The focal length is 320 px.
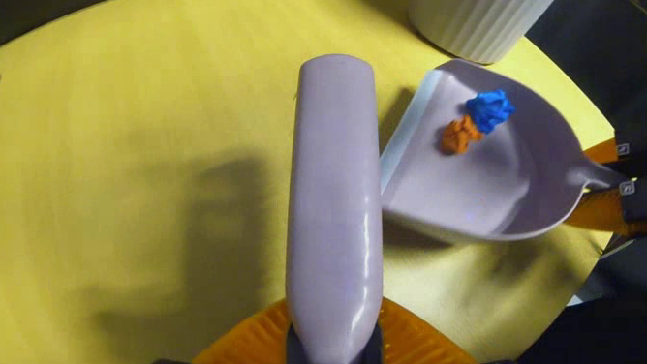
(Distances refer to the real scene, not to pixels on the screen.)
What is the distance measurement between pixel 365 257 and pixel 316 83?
0.085 m

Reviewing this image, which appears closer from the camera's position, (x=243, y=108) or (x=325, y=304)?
(x=325, y=304)

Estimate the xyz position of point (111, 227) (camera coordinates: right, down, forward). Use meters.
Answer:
(-0.172, 0.045, 0.208)

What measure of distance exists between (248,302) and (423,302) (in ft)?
0.434

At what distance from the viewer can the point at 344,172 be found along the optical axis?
0.380ft

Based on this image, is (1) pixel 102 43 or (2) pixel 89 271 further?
(1) pixel 102 43

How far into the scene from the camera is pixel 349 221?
10.9cm

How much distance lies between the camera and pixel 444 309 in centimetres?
21.6

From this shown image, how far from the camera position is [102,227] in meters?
0.205

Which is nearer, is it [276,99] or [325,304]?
[325,304]

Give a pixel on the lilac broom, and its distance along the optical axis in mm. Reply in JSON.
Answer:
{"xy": [332, 193], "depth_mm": 113}

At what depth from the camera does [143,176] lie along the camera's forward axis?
0.233m

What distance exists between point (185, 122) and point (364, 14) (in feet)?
0.929

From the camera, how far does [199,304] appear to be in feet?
0.648

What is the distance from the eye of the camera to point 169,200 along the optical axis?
0.751 feet

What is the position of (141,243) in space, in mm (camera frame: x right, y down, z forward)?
(-141, 57, 209)

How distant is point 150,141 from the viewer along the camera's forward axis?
248 mm

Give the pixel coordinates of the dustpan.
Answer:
[495, 178]

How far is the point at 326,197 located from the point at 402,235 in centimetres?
14.5
